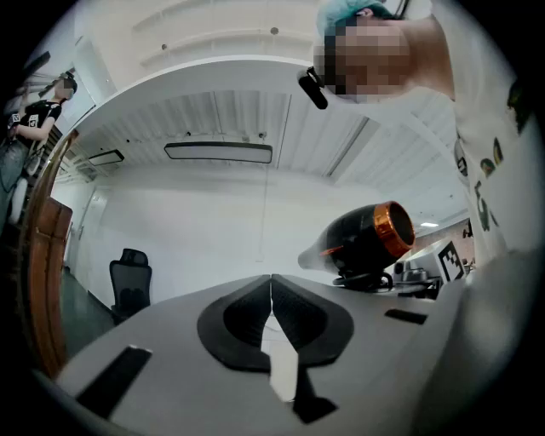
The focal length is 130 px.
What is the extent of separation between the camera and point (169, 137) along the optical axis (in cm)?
127.1

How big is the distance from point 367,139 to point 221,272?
2.118 m

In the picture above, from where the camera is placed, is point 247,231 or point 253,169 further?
point 253,169

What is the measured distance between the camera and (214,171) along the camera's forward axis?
5.607 feet

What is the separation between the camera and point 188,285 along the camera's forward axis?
1142 millimetres

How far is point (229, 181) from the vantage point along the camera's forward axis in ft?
5.460

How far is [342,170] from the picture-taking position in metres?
1.582

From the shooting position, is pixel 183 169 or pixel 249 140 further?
pixel 183 169

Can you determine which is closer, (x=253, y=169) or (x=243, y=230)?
(x=243, y=230)

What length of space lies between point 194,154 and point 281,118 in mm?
963

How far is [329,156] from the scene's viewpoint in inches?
60.04

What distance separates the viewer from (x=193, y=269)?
121.7 cm

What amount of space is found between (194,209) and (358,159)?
2.139 metres

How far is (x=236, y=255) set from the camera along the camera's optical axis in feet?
4.343

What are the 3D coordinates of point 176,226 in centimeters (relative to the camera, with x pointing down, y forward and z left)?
(12.7, 137.6, 117.5)

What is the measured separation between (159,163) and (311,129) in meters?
2.425

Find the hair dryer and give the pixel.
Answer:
(368,238)

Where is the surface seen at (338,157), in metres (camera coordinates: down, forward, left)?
(-0.799, 1.519, -0.890)
